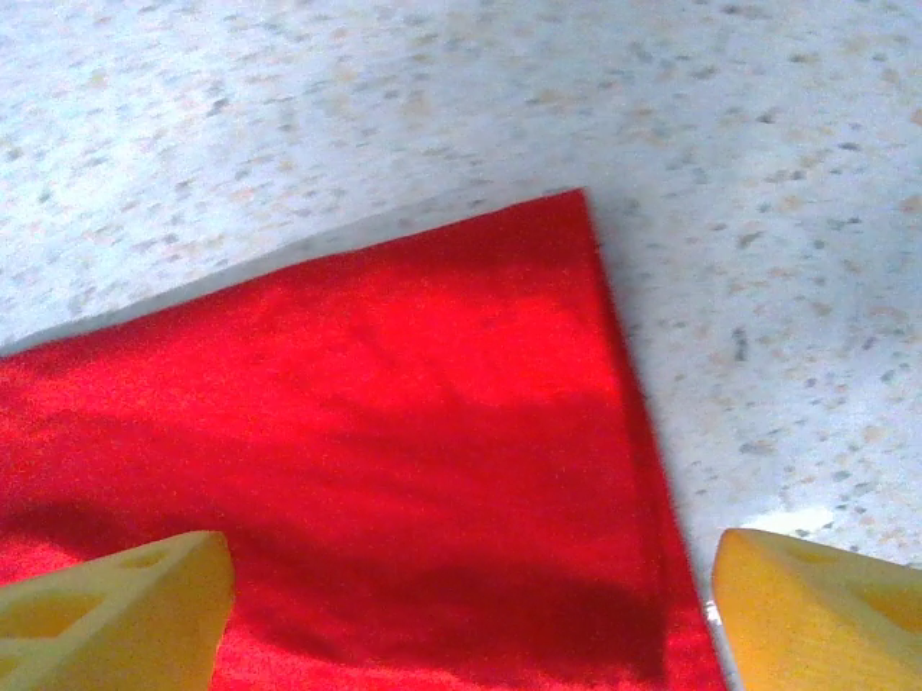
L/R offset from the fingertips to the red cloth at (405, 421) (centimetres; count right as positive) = -1.7
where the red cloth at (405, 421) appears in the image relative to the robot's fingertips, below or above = above
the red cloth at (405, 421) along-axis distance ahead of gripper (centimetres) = 6.0
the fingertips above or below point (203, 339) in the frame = below
